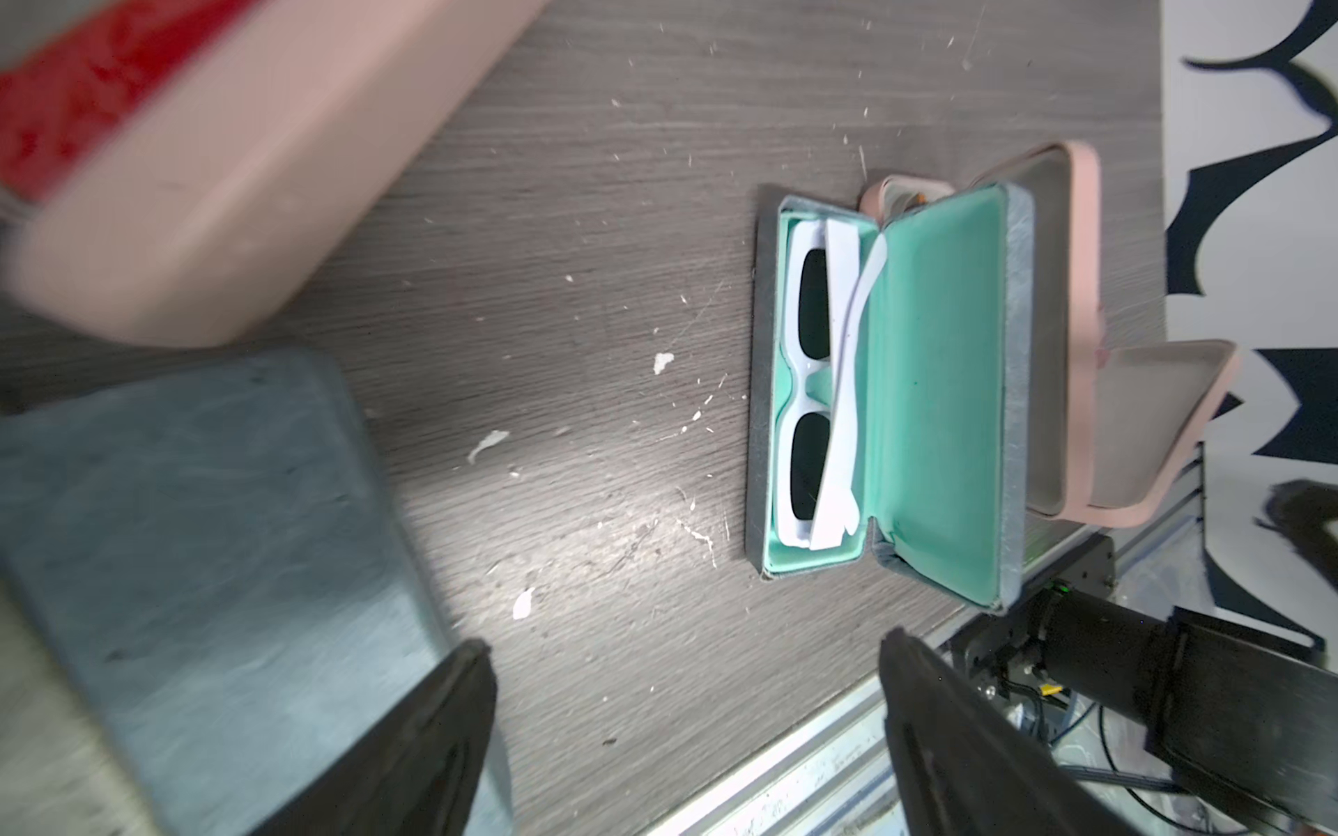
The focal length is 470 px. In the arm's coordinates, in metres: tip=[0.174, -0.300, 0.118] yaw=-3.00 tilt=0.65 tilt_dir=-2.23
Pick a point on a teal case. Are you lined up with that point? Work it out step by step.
Teal case: at (945, 329)
Going straight down, the gripper lands at: (556, 535)
Offset right in the picture ≈ 0.156 m
Offset up in the picture ≈ 0.077 m
Picture right, in the arm's axes = (cos(yaw), sin(yaw)) = (cos(-3.00), sin(-3.00)) = (-0.990, -0.141)
Picture up, in the arm's axes = (-sin(yaw), cos(yaw)) = (0.141, -0.990)
Move = offset right × picture right + offset up × picture up = 0.156 × (-0.990, -0.141) + 0.077 × (0.141, -0.990) = (-0.144, -0.098) m
Target = tip + move = (0.174, -0.300) + (-0.144, -0.098) = (0.030, -0.398) m
Length of the move = √((-0.144)² + (-0.098)²) = 0.174 m
Lined up (within 0.02 m)? 0.174 ≥ 0.02, so no
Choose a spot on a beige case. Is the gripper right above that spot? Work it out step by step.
Beige case: at (192, 224)
Going straight down, the gripper lands at: (556, 535)
Offset right in the picture ≈ -0.077 m
Offset up in the picture ≈ 0.078 m
Picture right, in the arm's axes = (cos(yaw), sin(yaw)) = (cos(-3.00), sin(-3.00)) = (-0.990, -0.141)
Picture up, in the arm's axes = (-sin(yaw), cos(yaw)) = (0.141, -0.990)
Move = offset right × picture right + offset up × picture up = -0.077 × (-0.990, -0.141) + 0.078 × (0.141, -0.990) = (0.087, -0.066) m
Target = tip + move = (0.174, -0.300) + (0.087, -0.066) = (0.261, -0.366) m
Length of the move = √(0.087² + (-0.066)²) = 0.109 m
Lined up (within 0.02 m)? 0.109 ≥ 0.02, so no
